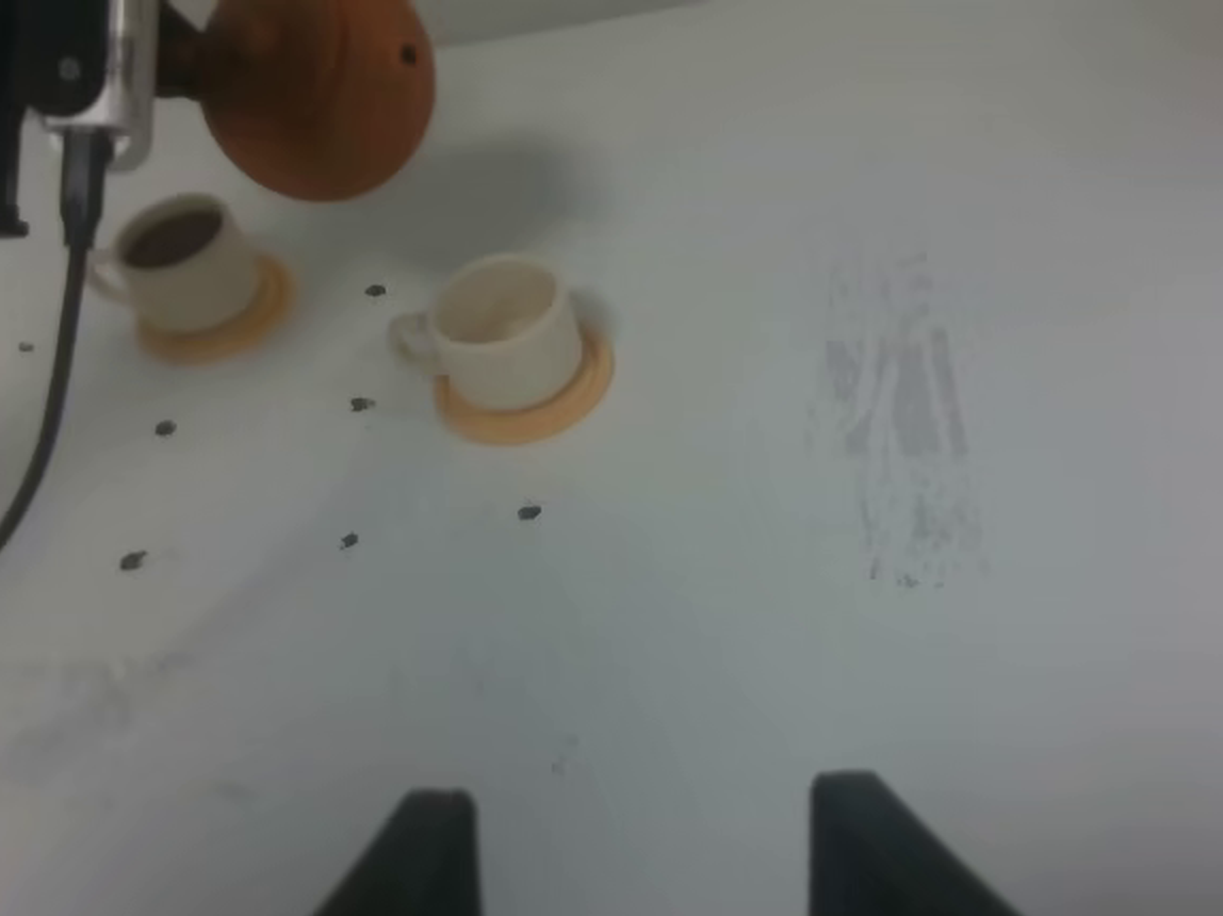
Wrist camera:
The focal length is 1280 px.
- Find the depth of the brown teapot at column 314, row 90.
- 0.411 metres
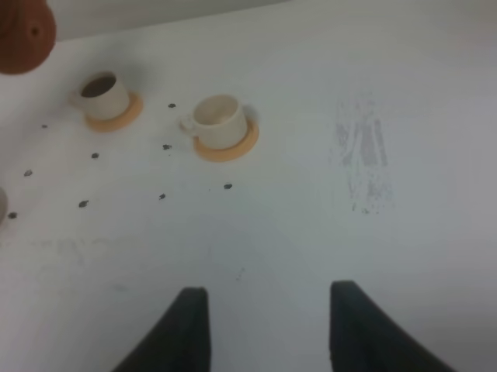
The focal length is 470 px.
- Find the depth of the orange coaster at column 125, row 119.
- 0.577 metres
